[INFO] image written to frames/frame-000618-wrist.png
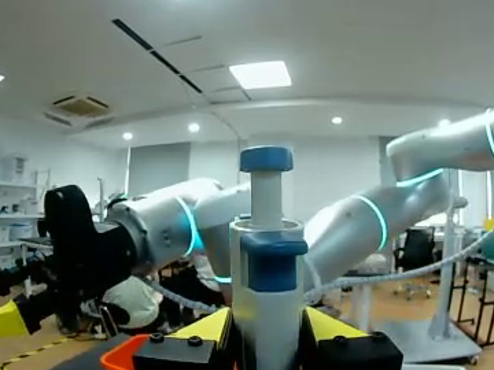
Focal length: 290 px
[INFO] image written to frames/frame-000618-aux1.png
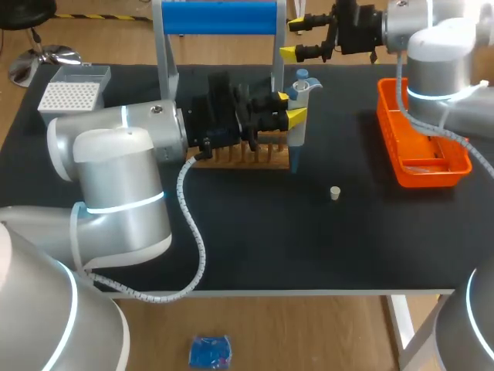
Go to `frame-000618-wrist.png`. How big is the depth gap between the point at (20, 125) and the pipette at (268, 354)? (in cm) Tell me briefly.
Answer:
361 centimetres farther.
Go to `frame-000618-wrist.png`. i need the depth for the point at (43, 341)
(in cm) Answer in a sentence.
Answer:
It's roughly 172 centimetres from the lens.
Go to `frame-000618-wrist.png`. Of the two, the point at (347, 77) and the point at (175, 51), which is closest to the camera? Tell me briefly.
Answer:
The point at (175, 51), I think.
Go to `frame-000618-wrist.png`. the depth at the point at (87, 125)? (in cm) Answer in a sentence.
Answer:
Its depth is about 449 centimetres.
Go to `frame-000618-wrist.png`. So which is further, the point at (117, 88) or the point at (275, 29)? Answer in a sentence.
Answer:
It would be the point at (117, 88).
